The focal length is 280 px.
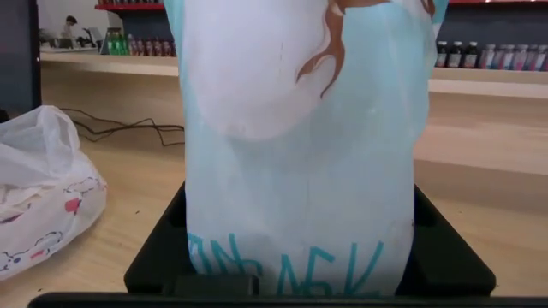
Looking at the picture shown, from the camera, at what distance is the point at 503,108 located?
487mm

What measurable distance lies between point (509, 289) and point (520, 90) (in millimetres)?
264

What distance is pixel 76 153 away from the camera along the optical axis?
0.466 metres

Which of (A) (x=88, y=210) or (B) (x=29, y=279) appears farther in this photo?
(A) (x=88, y=210)

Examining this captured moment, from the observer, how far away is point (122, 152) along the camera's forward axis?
59.8 cm

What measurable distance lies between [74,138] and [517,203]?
725 mm

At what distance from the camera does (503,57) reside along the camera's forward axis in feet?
5.075

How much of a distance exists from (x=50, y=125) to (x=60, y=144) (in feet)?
0.120

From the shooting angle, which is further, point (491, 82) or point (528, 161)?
point (528, 161)

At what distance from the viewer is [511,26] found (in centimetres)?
164.5

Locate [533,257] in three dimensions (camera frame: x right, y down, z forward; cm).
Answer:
(31.0, 12.4, 33.8)

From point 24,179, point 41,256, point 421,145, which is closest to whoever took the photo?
point 41,256

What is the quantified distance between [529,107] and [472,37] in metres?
1.621

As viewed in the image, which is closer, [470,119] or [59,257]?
[59,257]

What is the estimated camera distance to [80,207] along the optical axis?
1.218 feet

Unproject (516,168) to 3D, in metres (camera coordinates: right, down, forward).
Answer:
(0.449, 0.025, 0.521)

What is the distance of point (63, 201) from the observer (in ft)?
1.245

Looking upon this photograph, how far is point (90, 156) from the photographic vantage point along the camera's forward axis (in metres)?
0.589

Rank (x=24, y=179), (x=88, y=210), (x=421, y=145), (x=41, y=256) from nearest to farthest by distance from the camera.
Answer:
(x=41, y=256) → (x=88, y=210) → (x=24, y=179) → (x=421, y=145)

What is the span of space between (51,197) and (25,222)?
5.6 centimetres

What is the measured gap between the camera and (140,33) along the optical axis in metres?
2.323

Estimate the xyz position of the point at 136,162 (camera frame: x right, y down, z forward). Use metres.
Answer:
(-0.272, 0.017, 0.557)

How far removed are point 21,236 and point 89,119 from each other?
53.8 centimetres
